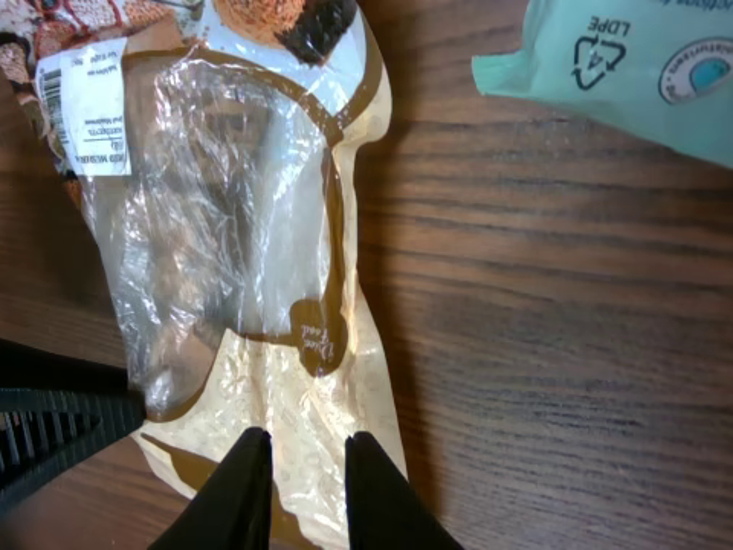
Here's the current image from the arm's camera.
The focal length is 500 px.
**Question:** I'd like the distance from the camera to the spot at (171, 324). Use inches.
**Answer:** I'd say 6.5in.

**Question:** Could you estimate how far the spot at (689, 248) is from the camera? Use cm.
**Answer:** About 11.7cm from the camera.

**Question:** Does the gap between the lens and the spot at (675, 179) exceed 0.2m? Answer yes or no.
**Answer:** no

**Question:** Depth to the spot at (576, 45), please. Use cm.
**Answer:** The camera is 9.3cm from the spot at (576, 45).

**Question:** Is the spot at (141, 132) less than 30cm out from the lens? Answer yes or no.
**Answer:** yes

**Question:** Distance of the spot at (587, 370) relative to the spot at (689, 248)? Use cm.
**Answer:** 3.8cm or so.

